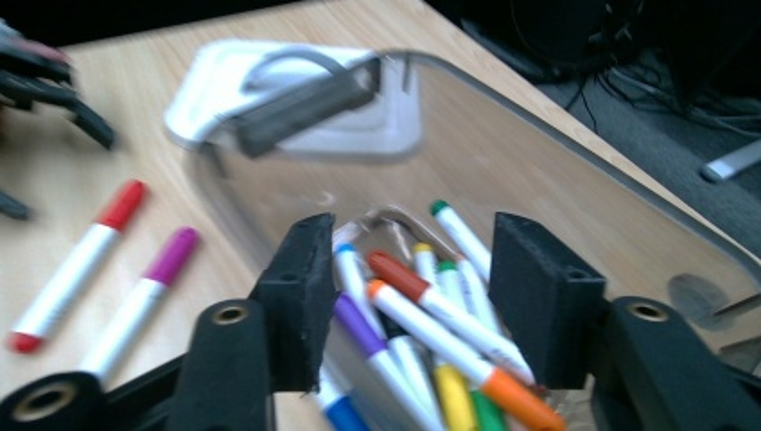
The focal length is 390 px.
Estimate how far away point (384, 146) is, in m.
0.29
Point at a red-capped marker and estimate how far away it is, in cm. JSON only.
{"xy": [34, 327], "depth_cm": 24.2}
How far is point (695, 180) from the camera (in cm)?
137.6
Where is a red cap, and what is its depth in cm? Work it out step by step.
Position in the image: (115, 218)
Endpoints: (109, 225), (142, 183)
Span in pixels = sqrt((142 - 109)**2 + (225 - 183)**2) = 53 px
True span ~ 4.2 cm
Distance = focal length * true span / span in pixels = 390 * 4.2 / 53 = 30.9 cm
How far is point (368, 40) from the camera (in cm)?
48.8
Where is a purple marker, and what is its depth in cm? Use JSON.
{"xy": [104, 356], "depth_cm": 22.9}
